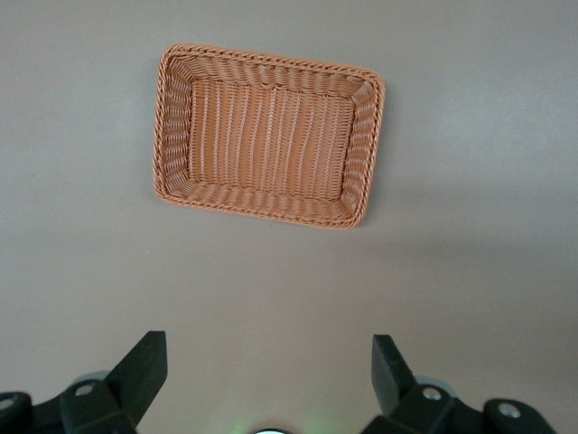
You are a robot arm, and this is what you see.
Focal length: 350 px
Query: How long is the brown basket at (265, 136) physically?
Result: approximately 34.4 centimetres
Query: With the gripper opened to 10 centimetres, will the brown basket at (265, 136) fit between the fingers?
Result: no
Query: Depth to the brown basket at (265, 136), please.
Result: approximately 59.7 centimetres
